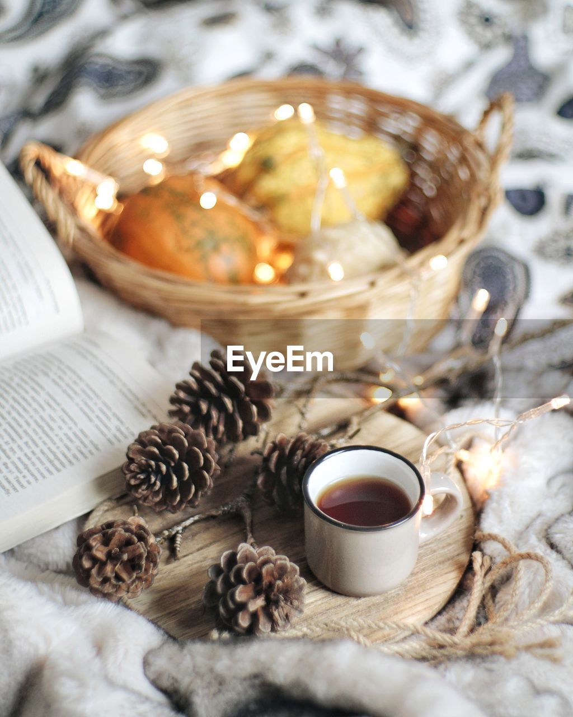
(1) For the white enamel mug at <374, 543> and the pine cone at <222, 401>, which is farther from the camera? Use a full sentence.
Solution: Out of the white enamel mug at <374, 543> and the pine cone at <222, 401>, the one further from the camera is the pine cone.
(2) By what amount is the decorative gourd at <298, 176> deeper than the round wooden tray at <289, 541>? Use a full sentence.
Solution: With the round wooden tray at <289, 541> set to zero depth, the decorative gourd at <298, 176> sits at 10.4 inches.
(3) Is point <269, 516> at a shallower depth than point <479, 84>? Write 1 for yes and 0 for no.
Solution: 1
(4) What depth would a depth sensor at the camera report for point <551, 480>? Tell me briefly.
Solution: Along the camera's viewing axis, point <551, 480> is 27.0 inches out.
